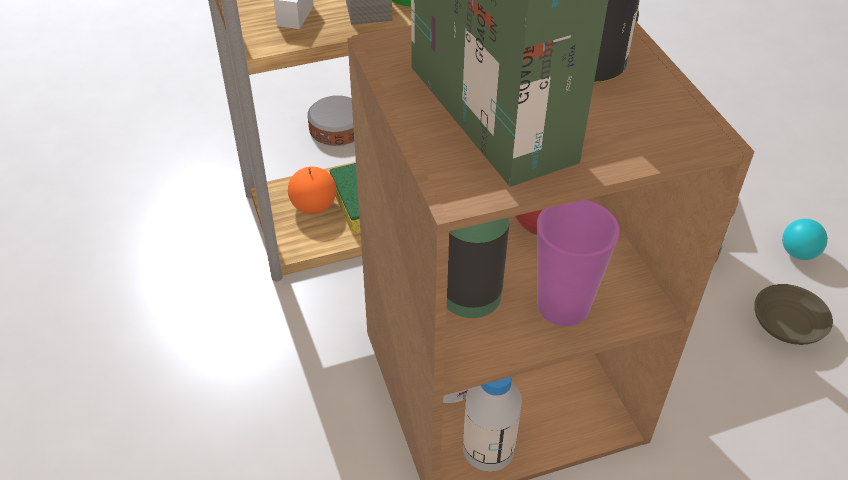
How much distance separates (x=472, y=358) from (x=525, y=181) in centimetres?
20.5

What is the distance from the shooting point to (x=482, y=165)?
0.646 meters

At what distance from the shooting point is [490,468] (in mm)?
916

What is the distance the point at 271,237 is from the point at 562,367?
377mm

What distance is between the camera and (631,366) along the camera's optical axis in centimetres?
93.5

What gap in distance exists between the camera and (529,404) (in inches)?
38.49

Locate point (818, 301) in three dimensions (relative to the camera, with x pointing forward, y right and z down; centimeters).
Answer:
(106.7, 47.9, 7.5)

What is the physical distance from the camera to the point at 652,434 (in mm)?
942

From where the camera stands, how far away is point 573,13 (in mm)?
544

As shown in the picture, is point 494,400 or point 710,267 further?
point 494,400

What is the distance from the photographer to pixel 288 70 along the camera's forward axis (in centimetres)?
143.1

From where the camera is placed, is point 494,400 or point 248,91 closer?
point 494,400

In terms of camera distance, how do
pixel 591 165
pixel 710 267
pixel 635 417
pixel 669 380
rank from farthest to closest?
pixel 635 417 > pixel 669 380 > pixel 710 267 > pixel 591 165

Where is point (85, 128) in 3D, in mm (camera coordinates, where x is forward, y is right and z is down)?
(1325, -510, -168)

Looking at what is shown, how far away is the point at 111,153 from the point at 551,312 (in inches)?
30.73

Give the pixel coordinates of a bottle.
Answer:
[491,424]

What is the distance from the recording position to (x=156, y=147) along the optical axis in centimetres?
129.5

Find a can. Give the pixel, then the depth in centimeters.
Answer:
(332, 120), 128.5 centimeters

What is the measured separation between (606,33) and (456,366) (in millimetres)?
305
